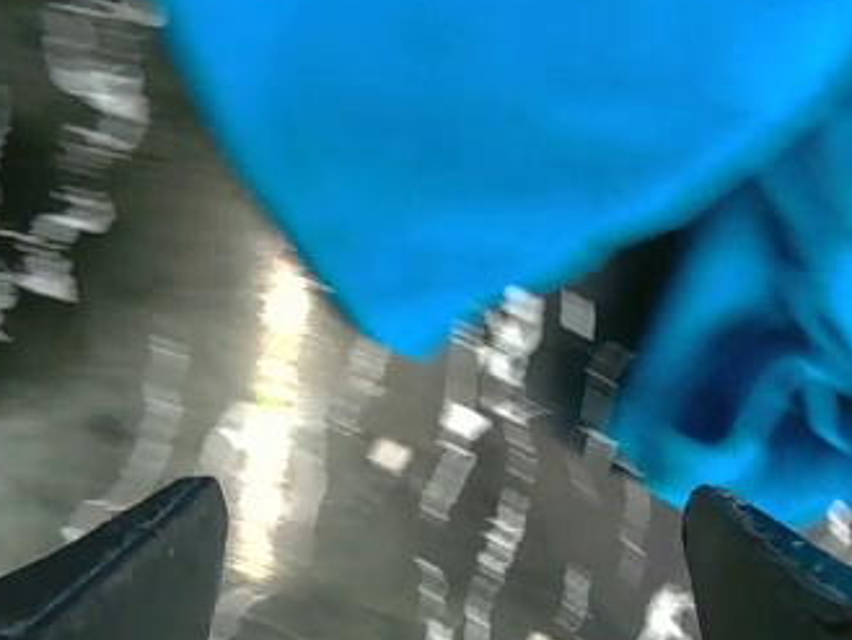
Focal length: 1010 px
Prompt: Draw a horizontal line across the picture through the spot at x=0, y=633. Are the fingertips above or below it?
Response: above

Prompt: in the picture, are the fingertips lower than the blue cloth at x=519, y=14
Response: yes

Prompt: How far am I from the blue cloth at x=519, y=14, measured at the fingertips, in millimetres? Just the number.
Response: 94

